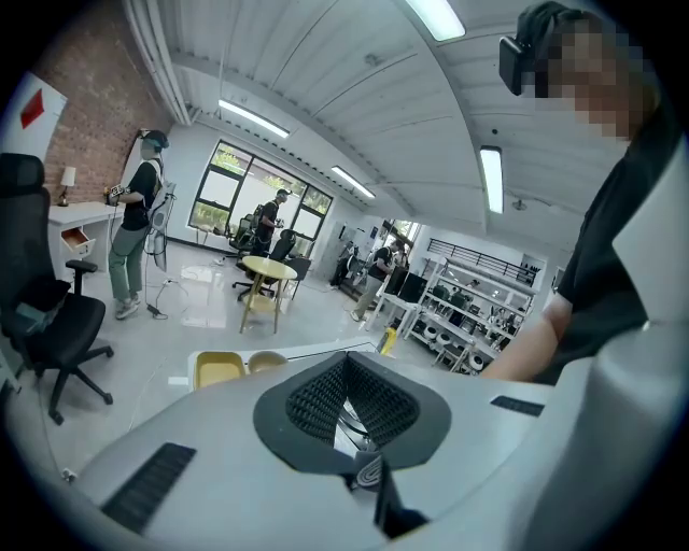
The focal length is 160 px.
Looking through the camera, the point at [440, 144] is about 1.64 m away.
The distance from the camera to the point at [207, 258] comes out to 2.84 m.
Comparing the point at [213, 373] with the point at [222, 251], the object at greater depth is the point at [222, 251].
